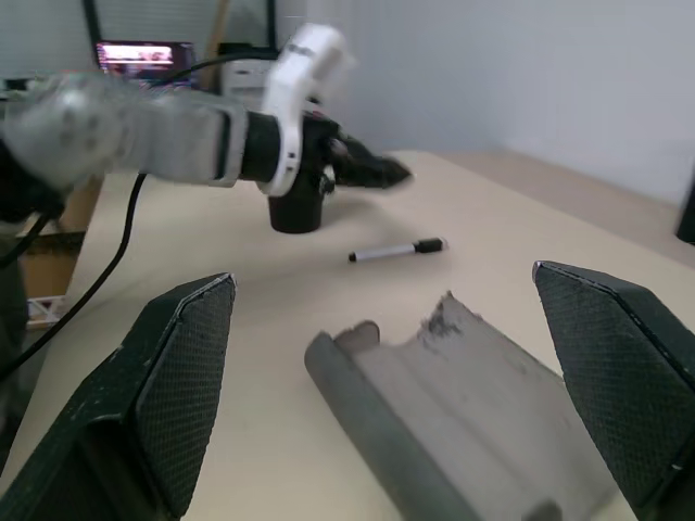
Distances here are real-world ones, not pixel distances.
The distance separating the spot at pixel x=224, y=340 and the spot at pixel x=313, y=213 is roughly 40cm.
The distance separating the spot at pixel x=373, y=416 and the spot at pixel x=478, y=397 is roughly 8cm.
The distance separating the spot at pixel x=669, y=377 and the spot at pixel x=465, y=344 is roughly 24cm.
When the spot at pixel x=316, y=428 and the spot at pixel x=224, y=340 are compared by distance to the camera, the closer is the spot at pixel x=224, y=340.
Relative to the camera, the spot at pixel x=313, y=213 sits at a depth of 48cm.
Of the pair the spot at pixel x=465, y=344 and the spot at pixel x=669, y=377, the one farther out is the spot at pixel x=465, y=344.
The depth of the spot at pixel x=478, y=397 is 27cm.
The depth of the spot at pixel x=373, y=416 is 23cm.
